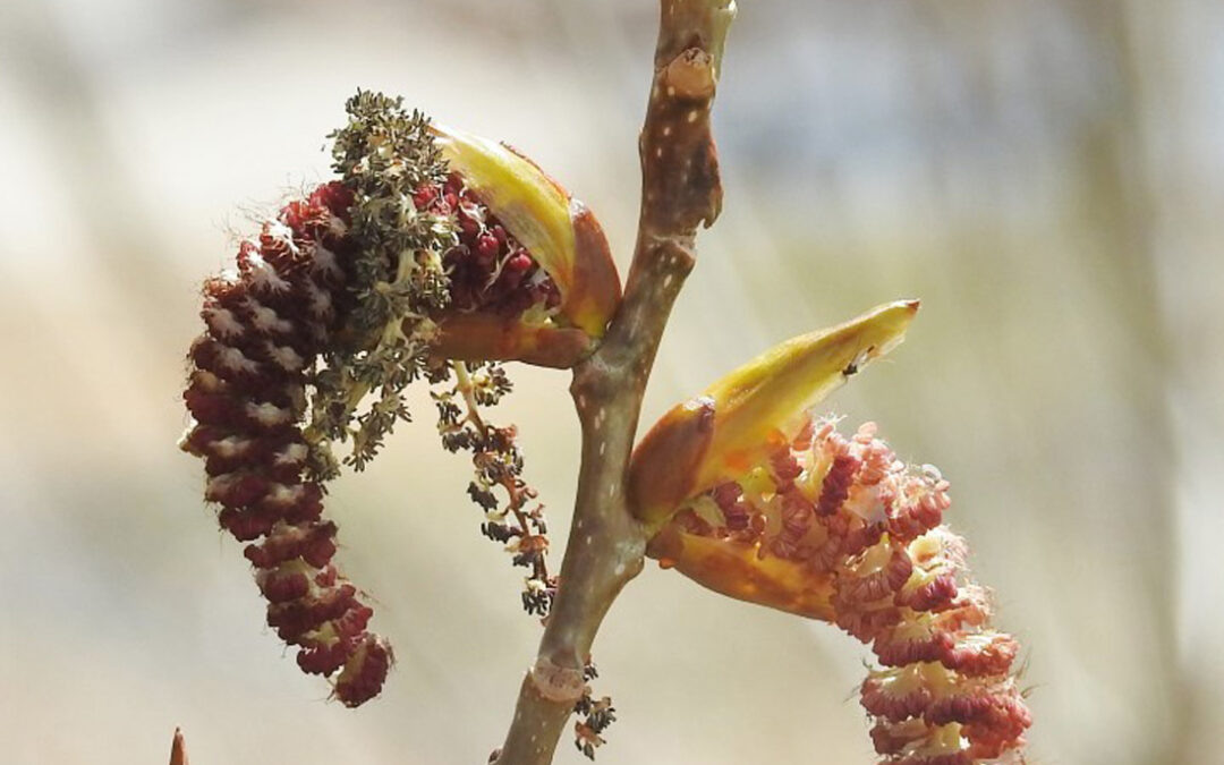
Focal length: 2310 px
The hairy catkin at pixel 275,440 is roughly 0.8cm across.
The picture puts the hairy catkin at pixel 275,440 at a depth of 14.6cm.
